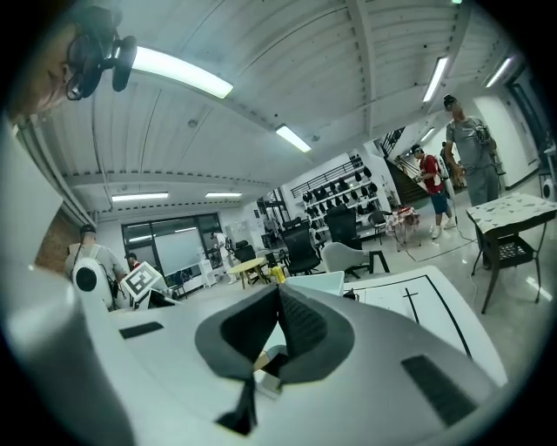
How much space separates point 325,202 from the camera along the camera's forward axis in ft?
11.122

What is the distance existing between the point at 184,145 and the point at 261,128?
135.9cm

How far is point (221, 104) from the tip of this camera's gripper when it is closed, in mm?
1885

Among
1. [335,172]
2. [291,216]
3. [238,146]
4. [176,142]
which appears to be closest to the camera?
[176,142]

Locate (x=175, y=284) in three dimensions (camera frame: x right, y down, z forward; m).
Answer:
(-3.299, 2.039, 3.381)

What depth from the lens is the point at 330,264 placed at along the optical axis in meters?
0.968

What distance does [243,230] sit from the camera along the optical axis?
15.165 feet

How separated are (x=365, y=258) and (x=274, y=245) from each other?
13.213 ft

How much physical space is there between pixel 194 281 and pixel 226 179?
11.371 ft

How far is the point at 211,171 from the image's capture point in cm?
289.4

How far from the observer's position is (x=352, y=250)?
103.7cm

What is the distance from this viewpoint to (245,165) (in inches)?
125.88

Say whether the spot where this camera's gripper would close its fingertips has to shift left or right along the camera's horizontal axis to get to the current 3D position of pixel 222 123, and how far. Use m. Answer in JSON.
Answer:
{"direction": "left", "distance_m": 0.859}

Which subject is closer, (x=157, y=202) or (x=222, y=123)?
(x=222, y=123)

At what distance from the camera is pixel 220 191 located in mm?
3887

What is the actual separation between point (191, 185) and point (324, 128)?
139.95 inches

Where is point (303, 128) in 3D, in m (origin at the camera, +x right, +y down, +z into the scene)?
(0.540, -1.962, 2.429)

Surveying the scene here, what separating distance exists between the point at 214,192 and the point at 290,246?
2.678 m

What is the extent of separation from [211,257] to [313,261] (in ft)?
12.332

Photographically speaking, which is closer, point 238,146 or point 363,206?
point 238,146

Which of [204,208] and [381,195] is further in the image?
[204,208]

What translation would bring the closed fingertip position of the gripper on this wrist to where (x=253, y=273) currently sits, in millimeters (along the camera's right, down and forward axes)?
(-539, 1145, 2742)

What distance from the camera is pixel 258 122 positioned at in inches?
69.63

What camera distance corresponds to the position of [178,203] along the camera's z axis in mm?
3708

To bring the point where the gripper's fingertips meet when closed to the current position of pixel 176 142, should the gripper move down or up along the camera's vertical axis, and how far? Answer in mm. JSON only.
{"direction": "up", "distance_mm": 1337}

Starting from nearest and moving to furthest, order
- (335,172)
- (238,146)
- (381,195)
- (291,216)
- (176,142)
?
(176,142)
(238,146)
(381,195)
(291,216)
(335,172)

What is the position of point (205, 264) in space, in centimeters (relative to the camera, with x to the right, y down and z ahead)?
(-228.1, 137.0, 377.5)
